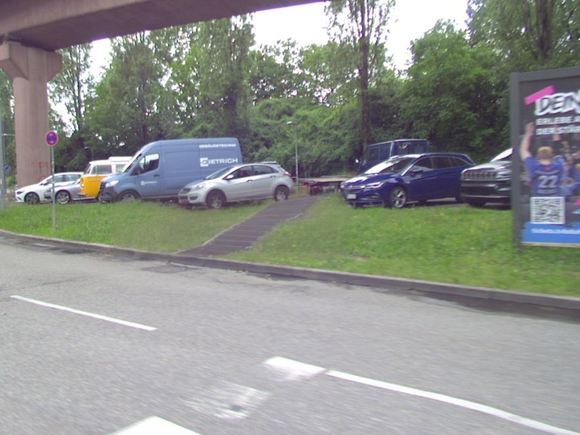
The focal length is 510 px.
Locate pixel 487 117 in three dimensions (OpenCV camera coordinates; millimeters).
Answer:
(12897, -6510, 35919)

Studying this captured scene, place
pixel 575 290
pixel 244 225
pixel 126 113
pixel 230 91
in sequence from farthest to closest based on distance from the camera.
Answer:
pixel 126 113, pixel 230 91, pixel 244 225, pixel 575 290

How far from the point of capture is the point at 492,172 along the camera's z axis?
43.7ft

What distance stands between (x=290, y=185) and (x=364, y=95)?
750 inches

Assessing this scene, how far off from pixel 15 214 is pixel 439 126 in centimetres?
2560

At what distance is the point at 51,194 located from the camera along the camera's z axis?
22505 mm

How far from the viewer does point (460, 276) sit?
7.73 m

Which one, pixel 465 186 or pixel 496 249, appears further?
pixel 465 186

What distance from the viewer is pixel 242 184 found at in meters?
18.1

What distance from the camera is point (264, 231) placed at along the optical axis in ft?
34.8

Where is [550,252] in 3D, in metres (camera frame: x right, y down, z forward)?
(4.01, 0.51, 8.77)

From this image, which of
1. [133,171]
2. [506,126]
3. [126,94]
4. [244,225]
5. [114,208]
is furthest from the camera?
[126,94]

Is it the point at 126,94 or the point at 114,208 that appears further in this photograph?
the point at 126,94

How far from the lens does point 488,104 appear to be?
36048 mm

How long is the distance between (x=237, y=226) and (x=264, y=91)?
4390 centimetres

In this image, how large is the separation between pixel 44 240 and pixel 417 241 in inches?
377

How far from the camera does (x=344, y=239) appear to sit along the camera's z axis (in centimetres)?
1069

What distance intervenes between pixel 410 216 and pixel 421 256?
3.52m

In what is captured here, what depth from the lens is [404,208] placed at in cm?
1371

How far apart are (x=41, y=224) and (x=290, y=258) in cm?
1005

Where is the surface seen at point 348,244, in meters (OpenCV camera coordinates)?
(1.11, 0.51, 10.31)

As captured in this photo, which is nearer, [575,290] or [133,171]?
[575,290]

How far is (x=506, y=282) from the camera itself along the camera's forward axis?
7292mm
